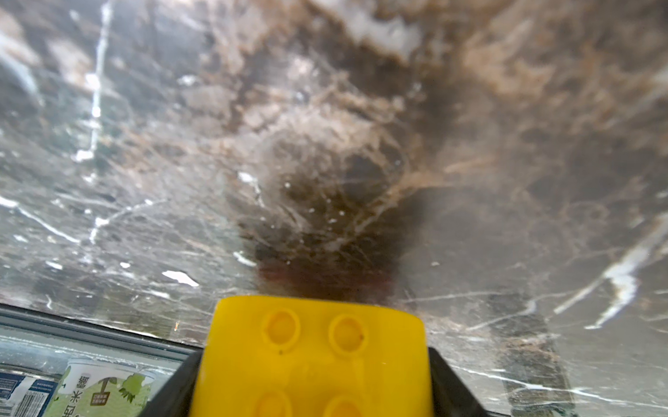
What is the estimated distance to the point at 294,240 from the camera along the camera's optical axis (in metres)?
0.088

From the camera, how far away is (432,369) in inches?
3.41

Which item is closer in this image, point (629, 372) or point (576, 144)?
point (576, 144)

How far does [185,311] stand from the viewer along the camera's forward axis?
0.146 metres

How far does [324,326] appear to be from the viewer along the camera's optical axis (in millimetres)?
74

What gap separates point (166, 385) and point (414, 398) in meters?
0.063

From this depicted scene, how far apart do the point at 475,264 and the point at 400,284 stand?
0.083 ft

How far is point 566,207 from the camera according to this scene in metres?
0.072

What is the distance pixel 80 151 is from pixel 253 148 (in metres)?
0.041

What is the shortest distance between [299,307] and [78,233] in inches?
3.07

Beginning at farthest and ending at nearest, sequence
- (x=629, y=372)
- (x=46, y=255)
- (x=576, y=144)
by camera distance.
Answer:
(x=629, y=372) > (x=46, y=255) > (x=576, y=144)

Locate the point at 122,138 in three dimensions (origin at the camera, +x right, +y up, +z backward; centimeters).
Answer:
(-4.5, 1.4, -5.9)

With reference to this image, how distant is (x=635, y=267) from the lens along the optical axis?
0.091 m

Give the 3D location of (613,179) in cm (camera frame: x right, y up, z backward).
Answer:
(5.6, 0.6, -6.4)

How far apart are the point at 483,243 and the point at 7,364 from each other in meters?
0.511

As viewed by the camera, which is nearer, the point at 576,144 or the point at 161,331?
the point at 576,144

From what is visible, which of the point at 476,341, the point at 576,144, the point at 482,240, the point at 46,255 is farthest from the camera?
the point at 476,341

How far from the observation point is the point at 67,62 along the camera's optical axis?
46mm

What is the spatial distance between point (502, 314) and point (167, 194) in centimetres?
12.7

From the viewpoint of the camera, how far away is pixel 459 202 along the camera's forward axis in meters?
0.072

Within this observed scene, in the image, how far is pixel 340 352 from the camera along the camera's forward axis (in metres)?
0.071

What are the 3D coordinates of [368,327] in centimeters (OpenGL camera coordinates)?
(0.8, -2.7, -7.6)

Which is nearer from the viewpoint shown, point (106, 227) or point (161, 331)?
point (106, 227)
